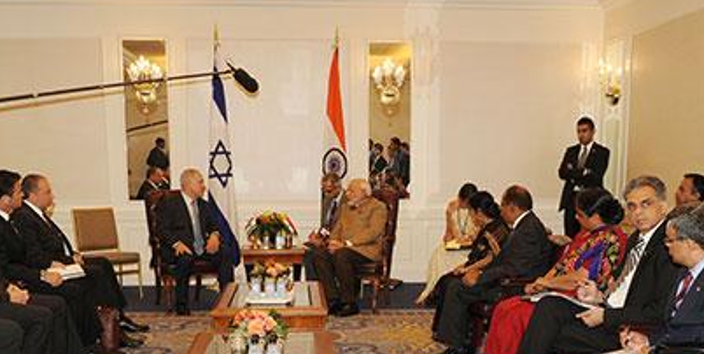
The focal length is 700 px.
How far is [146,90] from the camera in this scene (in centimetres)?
806

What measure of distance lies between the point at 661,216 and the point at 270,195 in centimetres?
507

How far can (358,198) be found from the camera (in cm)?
708

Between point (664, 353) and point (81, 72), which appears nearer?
point (664, 353)

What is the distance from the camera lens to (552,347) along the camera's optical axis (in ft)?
13.0

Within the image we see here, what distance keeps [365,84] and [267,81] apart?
115cm

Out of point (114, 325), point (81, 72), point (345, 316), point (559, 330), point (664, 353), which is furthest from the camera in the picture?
point (81, 72)

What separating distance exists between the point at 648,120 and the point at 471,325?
11.9 ft

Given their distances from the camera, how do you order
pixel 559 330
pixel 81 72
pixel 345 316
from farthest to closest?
1. pixel 81 72
2. pixel 345 316
3. pixel 559 330

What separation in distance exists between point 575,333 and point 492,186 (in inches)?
186

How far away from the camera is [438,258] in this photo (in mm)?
6674

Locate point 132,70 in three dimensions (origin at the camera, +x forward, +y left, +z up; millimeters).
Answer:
(8039, 2535, 1218)

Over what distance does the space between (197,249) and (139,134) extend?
6.01ft

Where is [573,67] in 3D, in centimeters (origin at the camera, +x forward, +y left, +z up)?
(868, -266, 131)

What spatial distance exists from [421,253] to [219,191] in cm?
255

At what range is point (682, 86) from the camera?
6904 mm

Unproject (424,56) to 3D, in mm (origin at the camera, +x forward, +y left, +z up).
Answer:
(8387, -845, 1401)

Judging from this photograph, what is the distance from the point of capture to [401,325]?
6329 mm

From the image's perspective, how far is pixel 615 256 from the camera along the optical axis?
4.22 m

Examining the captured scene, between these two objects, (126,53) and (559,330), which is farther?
(126,53)

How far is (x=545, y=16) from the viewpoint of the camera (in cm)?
858

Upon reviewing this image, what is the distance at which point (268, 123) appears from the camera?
325 inches

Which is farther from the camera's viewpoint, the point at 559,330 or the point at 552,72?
the point at 552,72
